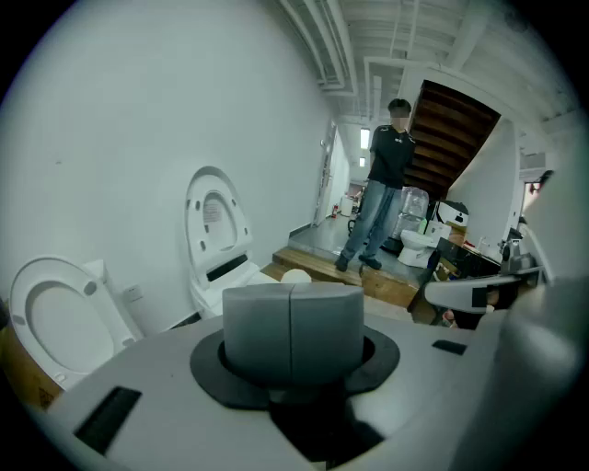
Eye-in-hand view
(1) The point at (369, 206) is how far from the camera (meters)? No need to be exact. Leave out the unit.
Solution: 1.15
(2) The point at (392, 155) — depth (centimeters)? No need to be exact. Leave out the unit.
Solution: 100
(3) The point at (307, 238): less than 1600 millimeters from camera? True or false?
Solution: false
